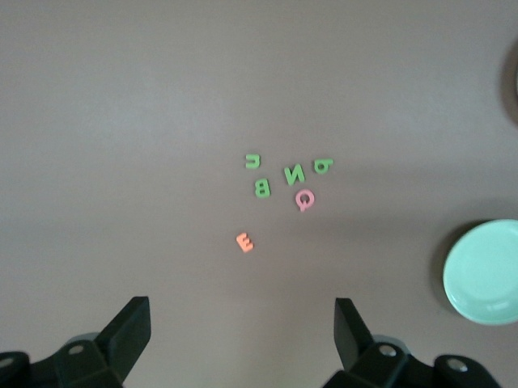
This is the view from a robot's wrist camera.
**Question:** State the distance between the gripper fingertips and the small green letter seen at (x=297, y=174). (in centimetres) Digits only.
**Answer:** 41.3

